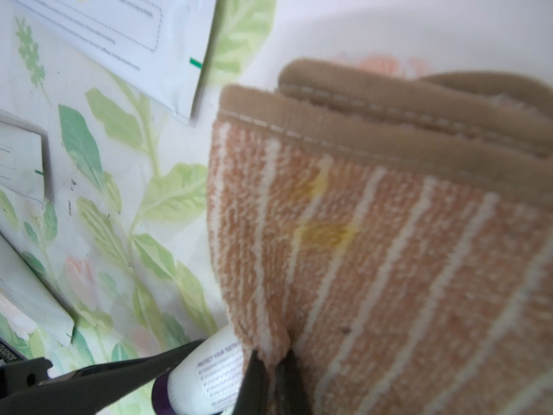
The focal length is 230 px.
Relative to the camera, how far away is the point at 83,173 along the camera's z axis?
147 millimetres

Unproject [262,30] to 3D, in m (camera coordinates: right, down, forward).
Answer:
(-0.005, -0.062, 0.089)

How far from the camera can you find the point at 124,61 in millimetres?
103

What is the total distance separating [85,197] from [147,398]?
159mm

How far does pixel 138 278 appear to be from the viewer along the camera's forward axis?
0.152 m

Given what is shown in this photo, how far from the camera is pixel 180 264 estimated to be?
133 millimetres

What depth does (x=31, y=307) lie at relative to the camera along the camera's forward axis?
196mm

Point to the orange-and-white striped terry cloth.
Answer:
(394,269)

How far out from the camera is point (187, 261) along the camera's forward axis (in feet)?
0.430

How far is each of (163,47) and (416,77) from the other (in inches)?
3.84

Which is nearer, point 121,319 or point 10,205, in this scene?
point 121,319

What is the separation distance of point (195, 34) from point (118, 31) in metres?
0.037

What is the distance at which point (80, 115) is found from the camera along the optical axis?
0.135 m

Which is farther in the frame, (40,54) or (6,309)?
(6,309)

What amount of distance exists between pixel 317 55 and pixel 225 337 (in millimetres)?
123

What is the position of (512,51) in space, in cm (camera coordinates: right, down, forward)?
(6.4, -4.0, 6.6)

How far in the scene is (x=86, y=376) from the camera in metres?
0.110

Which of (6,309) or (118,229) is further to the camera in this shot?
(6,309)
